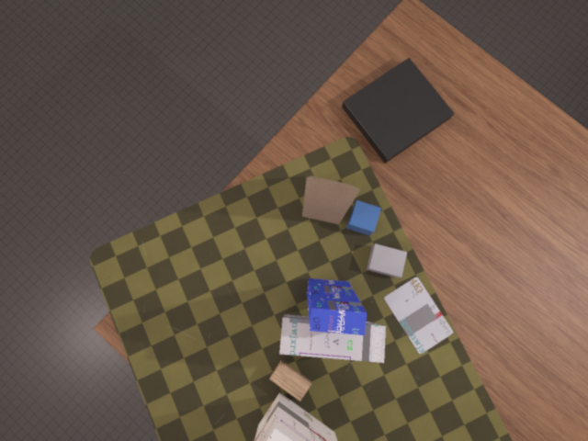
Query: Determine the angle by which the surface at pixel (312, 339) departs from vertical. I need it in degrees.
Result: 90 deg
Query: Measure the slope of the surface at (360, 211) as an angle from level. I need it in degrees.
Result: 0 deg
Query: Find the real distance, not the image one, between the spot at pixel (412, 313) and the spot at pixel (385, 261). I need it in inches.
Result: 3 inches
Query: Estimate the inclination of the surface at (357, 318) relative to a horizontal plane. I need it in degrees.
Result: 13 deg
